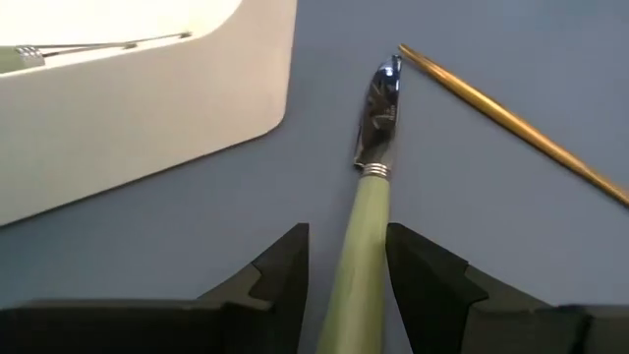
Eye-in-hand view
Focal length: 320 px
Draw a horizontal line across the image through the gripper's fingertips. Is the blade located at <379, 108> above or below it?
above
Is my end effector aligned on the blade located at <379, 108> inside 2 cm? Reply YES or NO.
NO
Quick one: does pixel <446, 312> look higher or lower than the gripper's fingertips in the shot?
lower
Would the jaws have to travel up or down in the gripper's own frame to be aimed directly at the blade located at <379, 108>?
up
